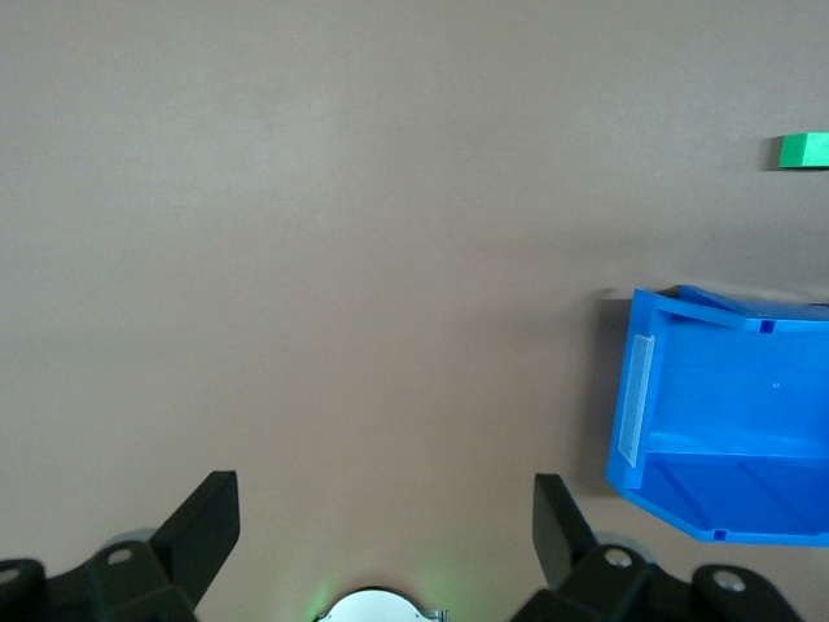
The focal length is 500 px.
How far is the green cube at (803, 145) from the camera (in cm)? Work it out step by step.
True size ≈ 3.3 cm
Endpoints: (803, 134), (803, 166)
Apparent size = 166 - 134 = 32 px
Depth = focal length × true size / apparent size = 500 × 3.3 / 32 = 51.6 cm
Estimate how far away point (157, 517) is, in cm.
68.5
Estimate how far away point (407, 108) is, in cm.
54.9
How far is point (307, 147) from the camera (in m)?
0.563
